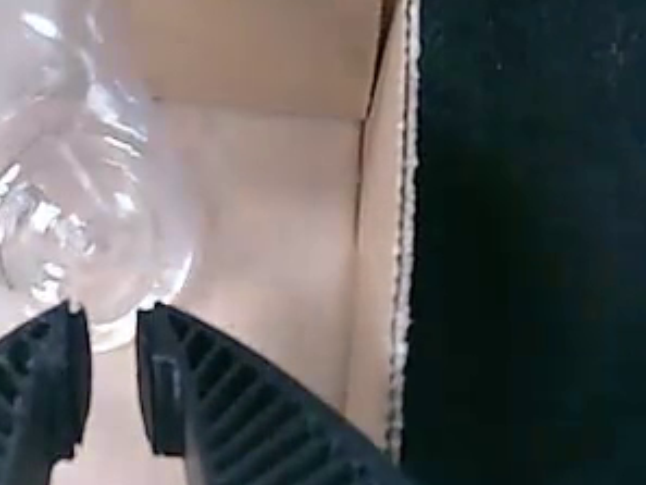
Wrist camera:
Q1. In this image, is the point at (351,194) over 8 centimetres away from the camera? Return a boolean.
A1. true

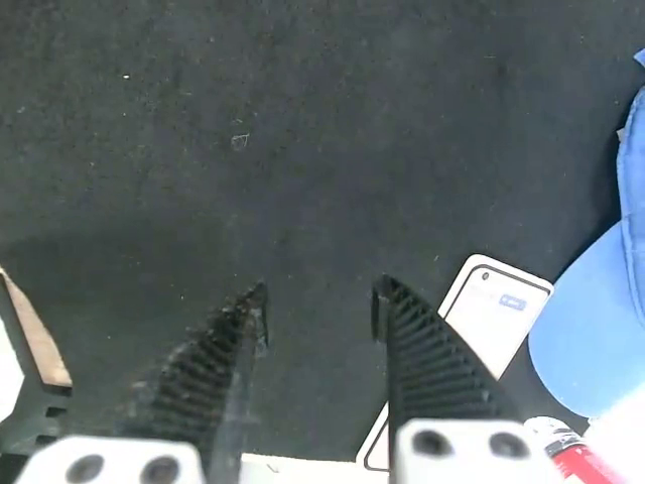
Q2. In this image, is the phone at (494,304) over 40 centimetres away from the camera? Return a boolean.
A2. false

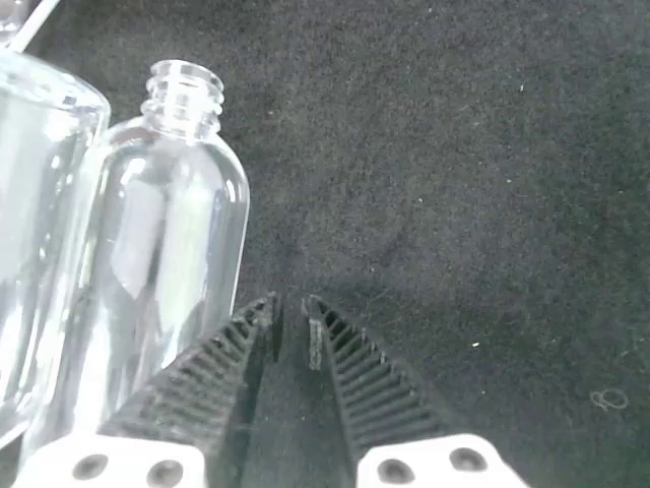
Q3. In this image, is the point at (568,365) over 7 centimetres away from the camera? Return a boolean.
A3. true

